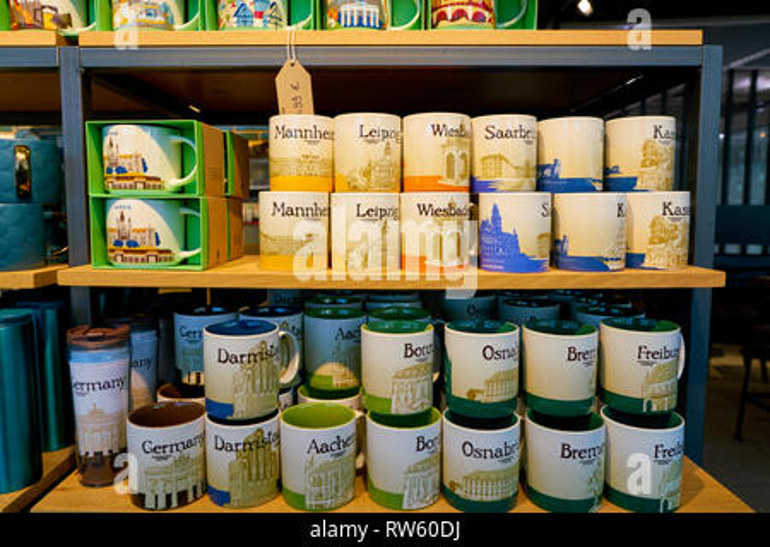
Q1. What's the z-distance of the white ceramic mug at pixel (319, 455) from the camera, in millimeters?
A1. roughly 737 millimeters

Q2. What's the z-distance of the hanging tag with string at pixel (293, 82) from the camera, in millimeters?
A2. roughly 777 millimeters

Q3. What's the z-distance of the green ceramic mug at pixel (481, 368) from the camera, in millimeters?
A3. roughly 752 millimeters

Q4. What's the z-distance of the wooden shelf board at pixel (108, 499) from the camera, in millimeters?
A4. roughly 760 millimeters

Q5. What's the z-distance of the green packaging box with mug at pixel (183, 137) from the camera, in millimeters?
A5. roughly 783 millimeters

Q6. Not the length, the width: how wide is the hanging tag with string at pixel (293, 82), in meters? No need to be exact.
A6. roughly 0.04 meters

